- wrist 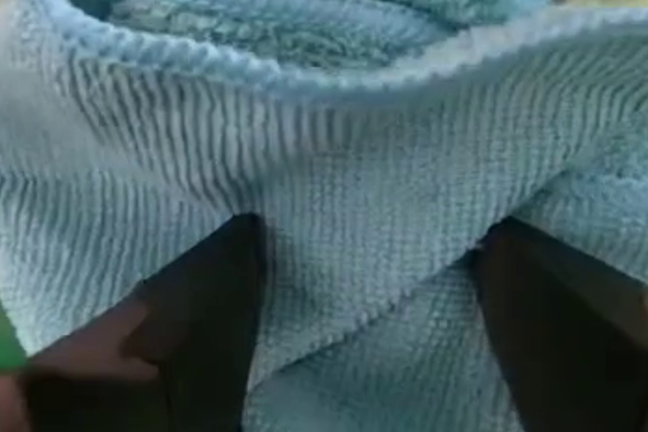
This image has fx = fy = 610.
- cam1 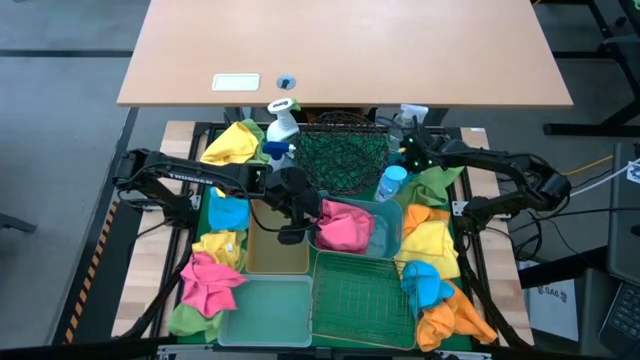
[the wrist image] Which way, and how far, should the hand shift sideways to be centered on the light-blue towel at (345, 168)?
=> Left by 4 mm.
